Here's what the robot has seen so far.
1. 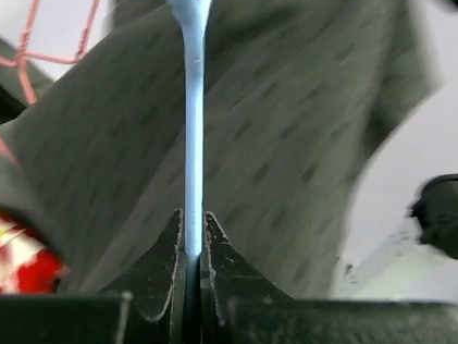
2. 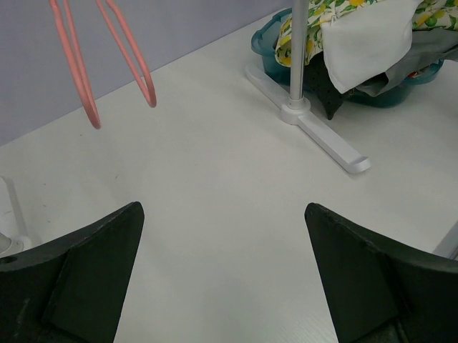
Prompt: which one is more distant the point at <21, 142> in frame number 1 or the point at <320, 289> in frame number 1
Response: point at <21, 142> in frame number 1

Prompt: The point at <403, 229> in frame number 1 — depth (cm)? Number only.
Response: 57.7

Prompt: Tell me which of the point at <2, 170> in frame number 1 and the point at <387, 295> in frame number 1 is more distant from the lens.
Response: point at <387, 295> in frame number 1

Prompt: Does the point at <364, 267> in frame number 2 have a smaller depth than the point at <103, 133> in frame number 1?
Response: Yes.

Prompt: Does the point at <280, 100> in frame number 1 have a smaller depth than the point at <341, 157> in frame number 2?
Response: Yes.

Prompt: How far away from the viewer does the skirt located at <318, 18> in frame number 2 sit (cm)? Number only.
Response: 44.6

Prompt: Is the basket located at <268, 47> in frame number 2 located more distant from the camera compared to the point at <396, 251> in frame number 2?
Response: Yes.

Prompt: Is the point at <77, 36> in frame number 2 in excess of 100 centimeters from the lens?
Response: No.

